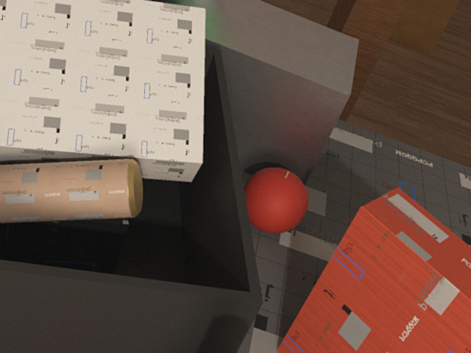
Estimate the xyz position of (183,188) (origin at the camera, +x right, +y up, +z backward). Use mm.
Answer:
(-63, -15, -864)

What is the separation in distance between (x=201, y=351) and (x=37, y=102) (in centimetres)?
28.1

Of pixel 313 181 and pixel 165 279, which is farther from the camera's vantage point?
pixel 313 181

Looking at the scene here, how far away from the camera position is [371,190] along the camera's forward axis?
3.359 feet

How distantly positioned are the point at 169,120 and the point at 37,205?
15.5 centimetres

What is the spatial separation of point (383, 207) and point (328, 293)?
105 mm

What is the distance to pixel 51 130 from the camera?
666 mm

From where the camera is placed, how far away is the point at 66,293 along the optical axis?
20.66 inches

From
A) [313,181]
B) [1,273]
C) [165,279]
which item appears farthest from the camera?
[313,181]

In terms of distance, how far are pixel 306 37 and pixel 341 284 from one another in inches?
16.07

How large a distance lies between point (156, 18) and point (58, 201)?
0.747ft

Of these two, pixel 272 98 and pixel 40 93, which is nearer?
pixel 40 93

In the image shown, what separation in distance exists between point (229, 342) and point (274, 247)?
290 millimetres

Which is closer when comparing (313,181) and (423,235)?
(423,235)

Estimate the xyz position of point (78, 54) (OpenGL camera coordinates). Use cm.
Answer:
(-15.5, 12.0, -69.7)

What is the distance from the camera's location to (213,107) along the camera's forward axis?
2.585 ft

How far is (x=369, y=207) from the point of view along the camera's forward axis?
61.7 cm

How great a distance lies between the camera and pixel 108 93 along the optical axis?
0.691 meters

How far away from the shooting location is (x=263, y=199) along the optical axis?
0.836 meters

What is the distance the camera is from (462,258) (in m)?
0.604

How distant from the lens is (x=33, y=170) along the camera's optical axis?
24.74 inches

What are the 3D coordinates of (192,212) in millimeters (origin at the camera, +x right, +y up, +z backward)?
(-49, -41, -797)

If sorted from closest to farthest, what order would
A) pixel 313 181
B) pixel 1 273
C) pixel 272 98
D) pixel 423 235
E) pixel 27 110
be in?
1. pixel 1 273
2. pixel 423 235
3. pixel 27 110
4. pixel 272 98
5. pixel 313 181
